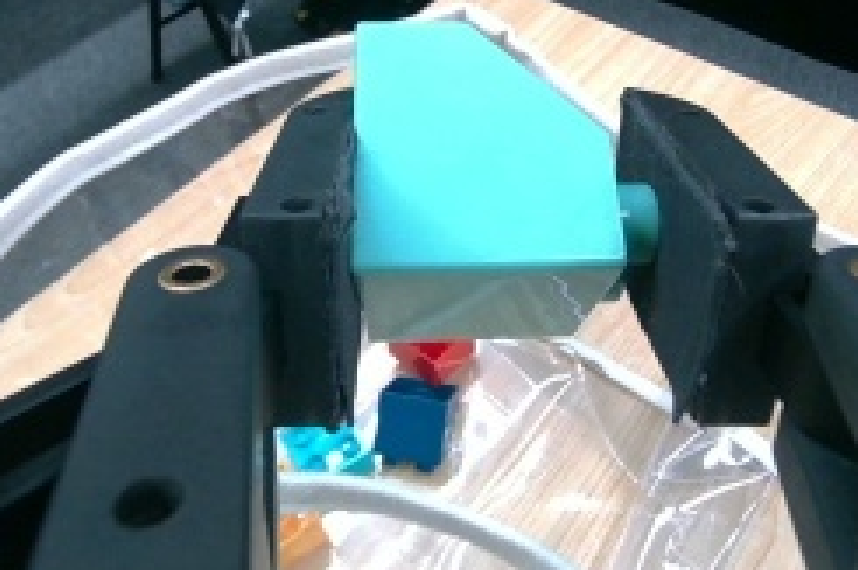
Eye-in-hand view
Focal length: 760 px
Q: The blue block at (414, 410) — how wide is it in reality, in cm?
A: 3.0 cm
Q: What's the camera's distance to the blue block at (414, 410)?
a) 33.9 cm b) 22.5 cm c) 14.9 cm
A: a
